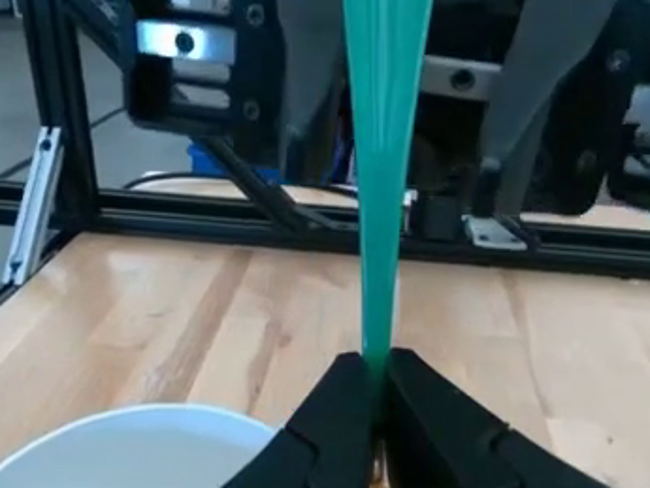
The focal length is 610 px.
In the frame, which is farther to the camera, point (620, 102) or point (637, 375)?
point (637, 375)

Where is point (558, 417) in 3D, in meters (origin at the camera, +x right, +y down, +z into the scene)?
(0.151, 0.113, 0.393)

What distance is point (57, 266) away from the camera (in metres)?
0.550

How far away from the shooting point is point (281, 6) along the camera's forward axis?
0.485 feet

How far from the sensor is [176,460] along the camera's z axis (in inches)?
10.76

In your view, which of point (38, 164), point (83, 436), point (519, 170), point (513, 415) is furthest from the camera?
point (38, 164)

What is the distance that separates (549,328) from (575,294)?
0.230ft

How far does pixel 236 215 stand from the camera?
0.625 meters

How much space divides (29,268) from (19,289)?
0.027 m

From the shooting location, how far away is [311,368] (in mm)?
430

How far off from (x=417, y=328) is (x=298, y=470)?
0.426m

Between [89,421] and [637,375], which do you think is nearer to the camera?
[89,421]

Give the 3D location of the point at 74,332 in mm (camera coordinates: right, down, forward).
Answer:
(-191, 67, 456)

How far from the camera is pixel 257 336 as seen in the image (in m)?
0.464

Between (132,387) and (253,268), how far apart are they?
0.608 ft

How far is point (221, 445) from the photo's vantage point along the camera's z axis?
0.892ft

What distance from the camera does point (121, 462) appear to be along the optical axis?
10.65 inches
